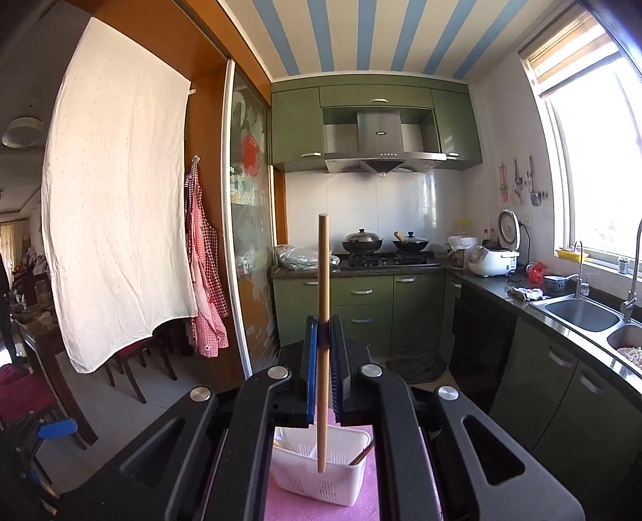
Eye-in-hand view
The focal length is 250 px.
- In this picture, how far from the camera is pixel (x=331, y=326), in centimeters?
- 11.0 centimeters
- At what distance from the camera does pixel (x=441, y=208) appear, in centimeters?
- 208.8 centimeters
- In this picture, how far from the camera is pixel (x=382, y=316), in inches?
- 69.1 inches
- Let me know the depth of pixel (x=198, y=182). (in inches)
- 47.1 inches
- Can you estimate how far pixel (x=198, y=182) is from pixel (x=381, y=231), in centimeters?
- 158.4 centimeters
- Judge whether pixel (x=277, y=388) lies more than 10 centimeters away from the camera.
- no
